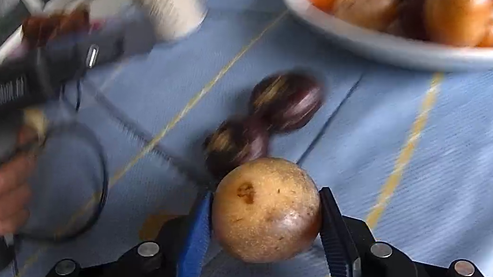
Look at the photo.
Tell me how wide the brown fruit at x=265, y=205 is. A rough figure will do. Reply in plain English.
4cm or so.
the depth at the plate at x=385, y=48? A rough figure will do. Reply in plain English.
The depth is 16cm.
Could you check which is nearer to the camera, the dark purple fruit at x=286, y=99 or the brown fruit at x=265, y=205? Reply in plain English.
I'd say the brown fruit.
